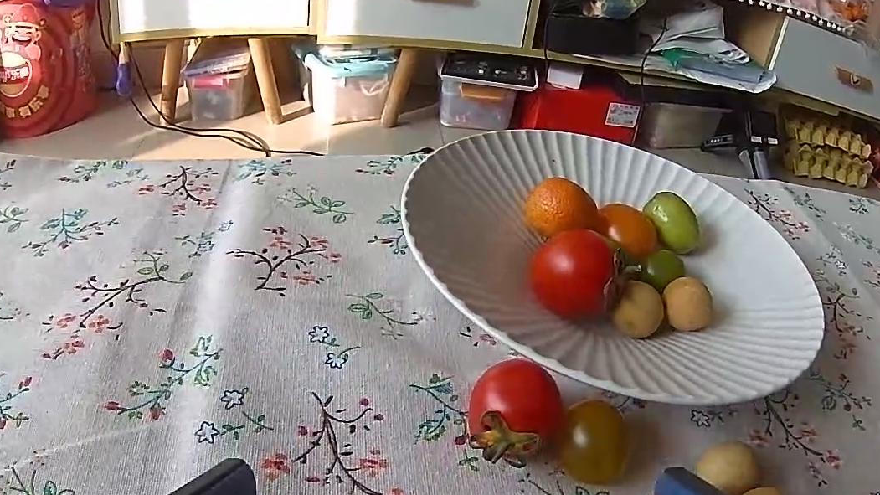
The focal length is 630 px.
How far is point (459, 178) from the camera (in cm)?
30.6
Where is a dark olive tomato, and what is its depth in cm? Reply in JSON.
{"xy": [594, 441], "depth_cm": 21.4}
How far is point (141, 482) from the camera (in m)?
0.197
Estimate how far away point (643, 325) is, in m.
0.265
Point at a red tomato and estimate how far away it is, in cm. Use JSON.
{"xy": [571, 274], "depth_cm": 25.5}
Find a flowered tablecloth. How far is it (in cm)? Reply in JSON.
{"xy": [98, 339], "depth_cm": 23.8}
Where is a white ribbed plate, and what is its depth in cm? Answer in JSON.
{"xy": [475, 255], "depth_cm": 27.6}
